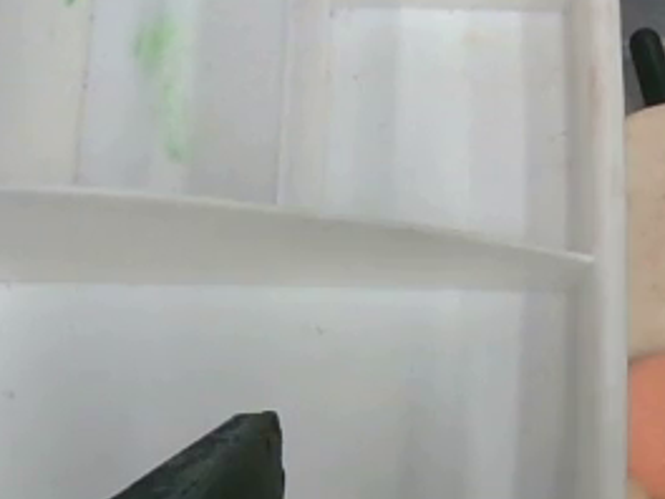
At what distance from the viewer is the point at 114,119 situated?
0.775 feet

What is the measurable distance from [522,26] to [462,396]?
0.270ft

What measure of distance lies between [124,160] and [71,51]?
24mm

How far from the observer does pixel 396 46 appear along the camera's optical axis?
23.6 cm

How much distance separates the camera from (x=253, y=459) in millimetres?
132

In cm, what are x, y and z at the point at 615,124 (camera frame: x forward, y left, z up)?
(20.2, -5.4, 2.4)

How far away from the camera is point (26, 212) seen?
18.7 centimetres

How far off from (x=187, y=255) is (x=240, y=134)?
37 mm

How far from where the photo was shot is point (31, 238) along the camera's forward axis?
0.653 ft

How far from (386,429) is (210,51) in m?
0.089

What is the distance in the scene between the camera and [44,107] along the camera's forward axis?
22.0cm

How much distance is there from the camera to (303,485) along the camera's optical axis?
0.684 ft

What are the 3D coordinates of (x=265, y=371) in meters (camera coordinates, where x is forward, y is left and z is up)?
(0.217, 0.012, -0.024)

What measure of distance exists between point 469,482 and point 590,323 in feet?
0.128

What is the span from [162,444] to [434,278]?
0.061 meters

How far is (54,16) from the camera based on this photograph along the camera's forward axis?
22.6 cm

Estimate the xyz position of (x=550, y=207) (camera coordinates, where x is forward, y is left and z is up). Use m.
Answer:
(0.220, -0.045, 0.008)

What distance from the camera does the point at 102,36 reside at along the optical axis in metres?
0.242
